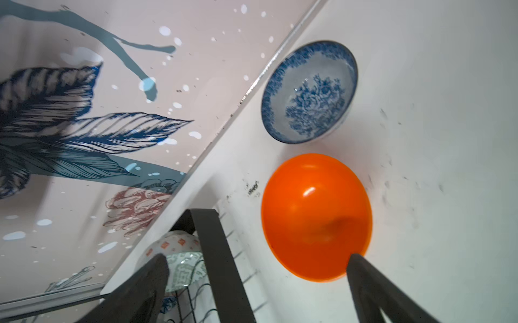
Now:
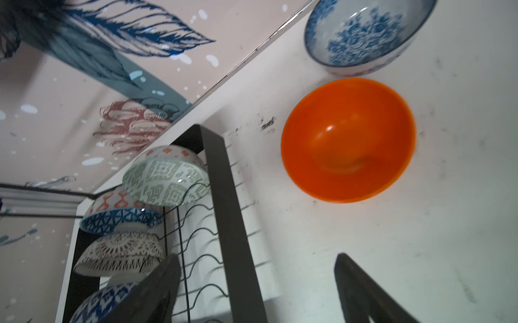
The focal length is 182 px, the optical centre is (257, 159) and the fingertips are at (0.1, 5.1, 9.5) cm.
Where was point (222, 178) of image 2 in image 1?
[218, 259]
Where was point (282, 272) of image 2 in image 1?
out of view
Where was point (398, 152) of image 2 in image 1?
[361, 216]
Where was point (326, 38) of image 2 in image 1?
[283, 106]
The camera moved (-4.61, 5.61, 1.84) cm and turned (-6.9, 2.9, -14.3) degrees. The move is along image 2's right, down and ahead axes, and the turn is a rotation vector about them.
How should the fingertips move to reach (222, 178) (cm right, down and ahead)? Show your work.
Same point in image 1: (218, 259)
Lens distortion: small, but non-square pixels can throw off triangulation
Estimated depth ≈ 24.5 cm
Right of the camera ≈ -4.8 cm
Down from the camera ≈ 2.4 cm
Offset = (right, down, depth) - fingertips = (-4.8, 2.4, 24.5) - (0.1, 5.1, 9.5) = (-4.9, -2.7, 15.0) cm
Would the fingertips close on that exact spot? no
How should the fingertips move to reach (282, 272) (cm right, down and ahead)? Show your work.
Same point in image 1: out of view, so can't triangulate
Estimated depth ≈ 22.0 cm
Right of the camera ≈ 3.0 cm
Down from the camera ≈ 12.8 cm
Offset = (right, down, depth) - fingertips = (3.0, 12.8, 22.0) - (0.1, 5.1, 9.5) = (2.9, 7.7, 12.5) cm
Would the fingertips close on that exact spot? no
